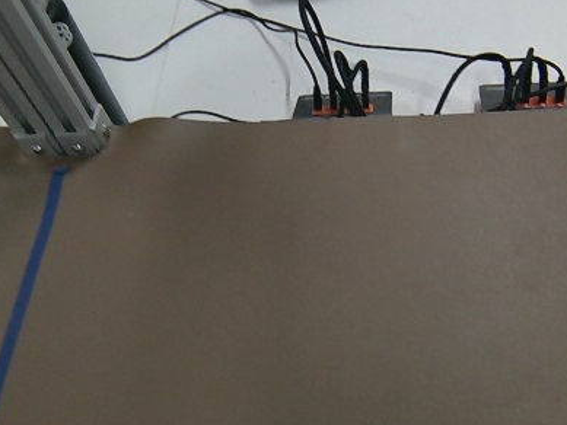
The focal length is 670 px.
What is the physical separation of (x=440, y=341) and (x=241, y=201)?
0.180m

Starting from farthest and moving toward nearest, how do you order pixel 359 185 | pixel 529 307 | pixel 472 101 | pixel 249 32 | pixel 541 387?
pixel 249 32, pixel 472 101, pixel 359 185, pixel 529 307, pixel 541 387

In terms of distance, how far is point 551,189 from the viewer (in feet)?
1.527

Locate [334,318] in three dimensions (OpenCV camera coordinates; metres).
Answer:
(0.034, 0.070, 0.438)

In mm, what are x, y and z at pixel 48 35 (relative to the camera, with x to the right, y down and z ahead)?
(-157, -118, 472)

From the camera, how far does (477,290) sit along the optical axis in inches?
17.03

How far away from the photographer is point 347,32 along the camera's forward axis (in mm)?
735

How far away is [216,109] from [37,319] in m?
0.312

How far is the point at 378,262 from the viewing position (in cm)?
45.5

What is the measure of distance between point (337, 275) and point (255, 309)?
60 millimetres

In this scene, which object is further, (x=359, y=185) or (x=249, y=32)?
(x=249, y=32)

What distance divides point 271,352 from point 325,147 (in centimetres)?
16.9

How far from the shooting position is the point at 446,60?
0.693 meters

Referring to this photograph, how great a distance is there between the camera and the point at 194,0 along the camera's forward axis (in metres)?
0.806

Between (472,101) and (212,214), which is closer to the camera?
(212,214)

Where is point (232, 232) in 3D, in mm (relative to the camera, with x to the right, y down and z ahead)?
(-37, 14, 488)

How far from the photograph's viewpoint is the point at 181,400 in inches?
16.66

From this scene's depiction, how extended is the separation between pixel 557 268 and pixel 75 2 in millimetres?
661

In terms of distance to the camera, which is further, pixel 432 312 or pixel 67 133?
pixel 67 133

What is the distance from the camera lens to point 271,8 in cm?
77.7

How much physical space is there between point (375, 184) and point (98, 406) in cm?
24.4

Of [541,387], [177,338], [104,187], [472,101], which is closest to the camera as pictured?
[541,387]

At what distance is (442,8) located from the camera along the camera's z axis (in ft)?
2.411
